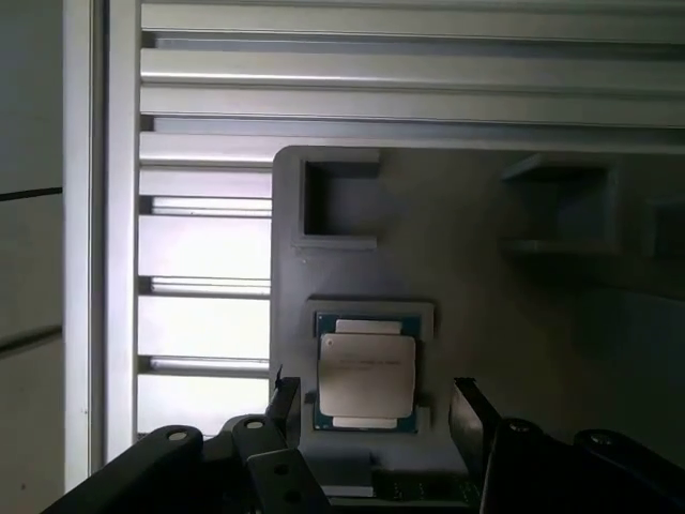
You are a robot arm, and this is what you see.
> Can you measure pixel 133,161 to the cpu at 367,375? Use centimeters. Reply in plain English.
roughly 15.2 cm
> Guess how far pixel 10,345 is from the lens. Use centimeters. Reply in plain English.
106.2 cm.
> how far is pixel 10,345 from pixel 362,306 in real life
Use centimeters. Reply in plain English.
They're about 123.6 cm apart.
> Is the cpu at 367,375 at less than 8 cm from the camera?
no
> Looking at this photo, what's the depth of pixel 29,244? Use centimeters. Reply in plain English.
Depth: 105.0 cm.
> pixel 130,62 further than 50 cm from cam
no
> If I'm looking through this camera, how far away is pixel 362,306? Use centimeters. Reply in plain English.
19.0 cm or so.
